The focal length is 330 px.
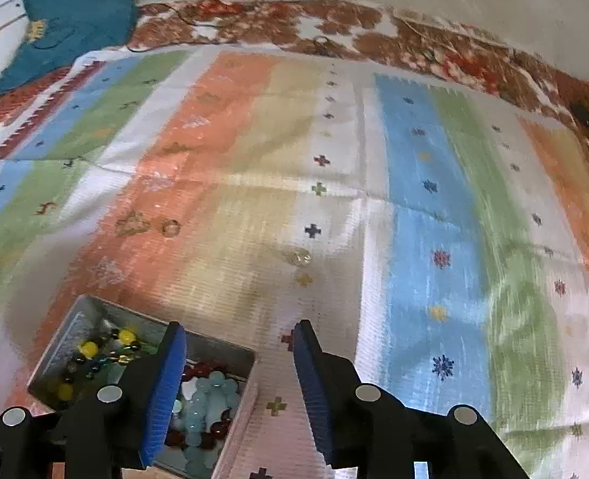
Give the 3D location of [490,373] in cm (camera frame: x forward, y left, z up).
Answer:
(25.0, -18.6, -11.8)

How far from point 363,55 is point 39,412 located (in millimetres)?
814

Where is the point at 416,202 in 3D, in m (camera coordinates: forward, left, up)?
(0.371, -0.144, 0.044)

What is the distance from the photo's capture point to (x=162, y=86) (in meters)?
0.51

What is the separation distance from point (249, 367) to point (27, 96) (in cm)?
79.8

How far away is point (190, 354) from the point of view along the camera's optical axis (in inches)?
8.80

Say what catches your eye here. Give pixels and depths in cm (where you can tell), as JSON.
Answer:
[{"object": "small ring", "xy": [170, 227]}, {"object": "square metal tin", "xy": [79, 313], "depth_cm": 20.0}]

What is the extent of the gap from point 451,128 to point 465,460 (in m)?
0.55

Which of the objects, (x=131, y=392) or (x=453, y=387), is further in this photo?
(x=453, y=387)

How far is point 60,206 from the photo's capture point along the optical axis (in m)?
0.33

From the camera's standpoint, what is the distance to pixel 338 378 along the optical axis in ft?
0.29

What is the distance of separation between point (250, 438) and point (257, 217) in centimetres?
21.4

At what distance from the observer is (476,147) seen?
0.47m

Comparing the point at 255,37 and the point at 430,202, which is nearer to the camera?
the point at 430,202

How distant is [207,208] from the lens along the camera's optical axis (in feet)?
1.14

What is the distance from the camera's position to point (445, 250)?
32.9cm

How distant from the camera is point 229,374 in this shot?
8.95 inches
